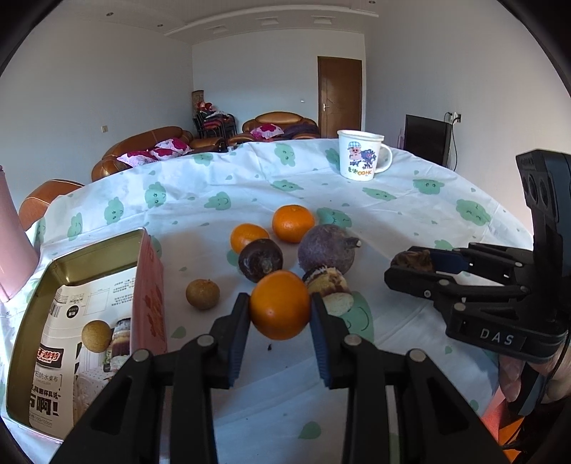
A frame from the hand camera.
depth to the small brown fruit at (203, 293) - 0.159 m
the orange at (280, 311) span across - 0.031 m
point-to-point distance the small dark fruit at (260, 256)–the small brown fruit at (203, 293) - 0.057 m
